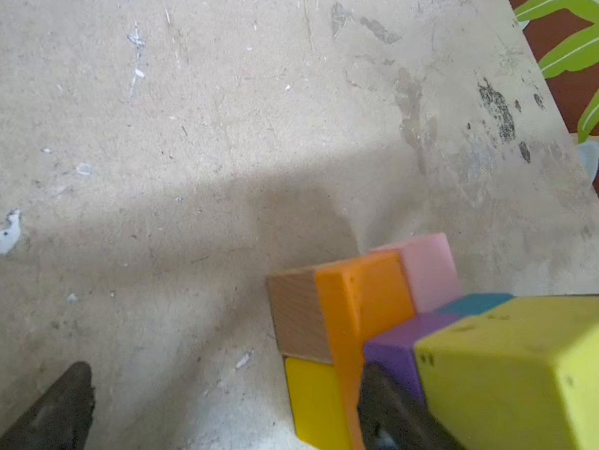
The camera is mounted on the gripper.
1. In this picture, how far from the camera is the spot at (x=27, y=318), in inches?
Around 3.5 in
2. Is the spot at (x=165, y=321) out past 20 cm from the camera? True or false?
False
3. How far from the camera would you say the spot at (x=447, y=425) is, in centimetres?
Around 9.1 cm
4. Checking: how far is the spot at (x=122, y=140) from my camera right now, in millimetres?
Around 114 mm
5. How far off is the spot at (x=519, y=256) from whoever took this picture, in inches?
Around 11.6 in
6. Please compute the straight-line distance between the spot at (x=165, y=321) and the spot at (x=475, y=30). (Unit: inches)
Around 14.8 in
